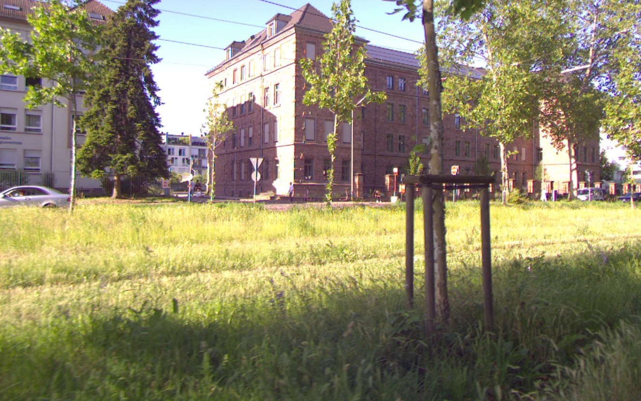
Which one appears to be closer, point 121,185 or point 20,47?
point 20,47

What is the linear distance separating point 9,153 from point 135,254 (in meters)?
37.3

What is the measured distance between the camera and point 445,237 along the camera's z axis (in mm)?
4657

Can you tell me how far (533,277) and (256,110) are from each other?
47.8m

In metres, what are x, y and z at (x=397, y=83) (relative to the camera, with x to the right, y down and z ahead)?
(9.72, -14.50, 60.86)

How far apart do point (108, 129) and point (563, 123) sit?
40.0m

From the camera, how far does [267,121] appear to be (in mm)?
49624

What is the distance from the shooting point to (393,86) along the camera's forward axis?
6052 centimetres

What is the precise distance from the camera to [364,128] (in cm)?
5816

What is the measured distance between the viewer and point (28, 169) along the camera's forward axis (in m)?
37.3

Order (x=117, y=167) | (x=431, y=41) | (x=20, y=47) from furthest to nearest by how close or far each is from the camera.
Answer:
(x=117, y=167) > (x=20, y=47) > (x=431, y=41)

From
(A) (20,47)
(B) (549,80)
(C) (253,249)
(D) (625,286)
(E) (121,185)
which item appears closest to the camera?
(D) (625,286)

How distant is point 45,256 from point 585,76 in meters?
49.5

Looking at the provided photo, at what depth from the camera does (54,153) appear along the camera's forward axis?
123 feet

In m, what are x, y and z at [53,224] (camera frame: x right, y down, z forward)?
(-5.75, 0.51, 9.71)

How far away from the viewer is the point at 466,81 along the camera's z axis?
39.2 m

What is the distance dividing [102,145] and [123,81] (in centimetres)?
623

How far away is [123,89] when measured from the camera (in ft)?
104

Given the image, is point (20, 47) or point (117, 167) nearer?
point (20, 47)

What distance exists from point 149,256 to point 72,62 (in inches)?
399

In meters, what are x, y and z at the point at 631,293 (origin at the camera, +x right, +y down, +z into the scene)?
(3.98, 1.14, 6.50)

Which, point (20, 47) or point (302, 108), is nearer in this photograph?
point (20, 47)

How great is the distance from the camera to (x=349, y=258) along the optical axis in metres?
8.21
